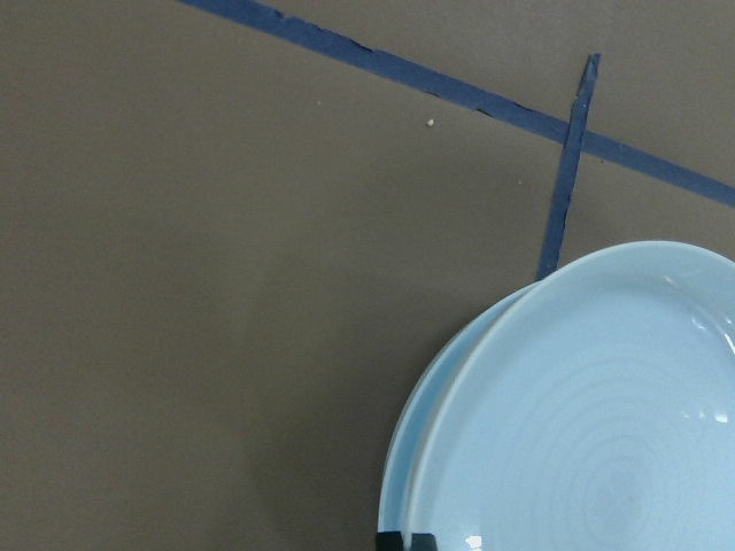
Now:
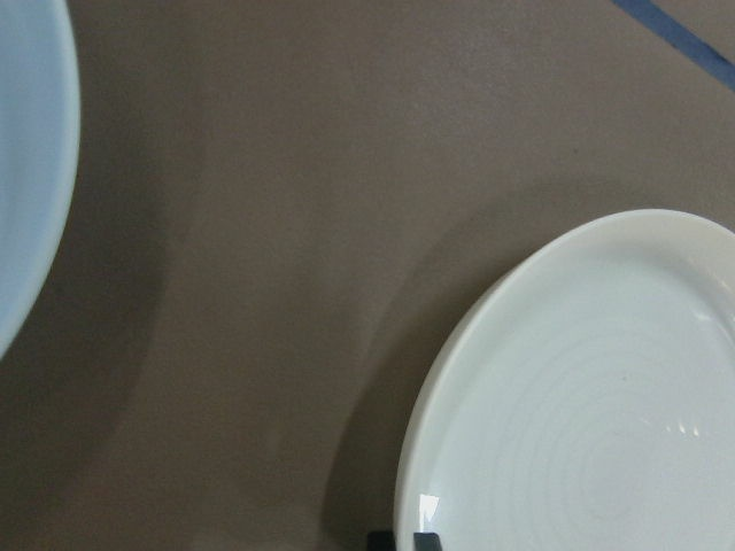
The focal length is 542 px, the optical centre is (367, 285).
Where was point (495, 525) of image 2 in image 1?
out of view
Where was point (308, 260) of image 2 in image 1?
out of view
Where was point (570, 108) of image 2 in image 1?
out of view
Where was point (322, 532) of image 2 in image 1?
out of view
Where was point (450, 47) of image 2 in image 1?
out of view
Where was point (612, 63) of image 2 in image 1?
out of view
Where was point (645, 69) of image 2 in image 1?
out of view
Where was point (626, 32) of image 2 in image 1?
out of view
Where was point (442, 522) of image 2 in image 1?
out of view
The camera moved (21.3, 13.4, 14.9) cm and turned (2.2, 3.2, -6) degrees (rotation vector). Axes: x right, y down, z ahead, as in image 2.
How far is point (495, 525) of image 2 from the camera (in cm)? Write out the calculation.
In image 1: out of view, so can't triangulate
Depth ≈ 18.3 cm
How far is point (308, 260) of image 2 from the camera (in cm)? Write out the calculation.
In image 1: out of view, so can't triangulate
Depth ≈ 17.5 cm
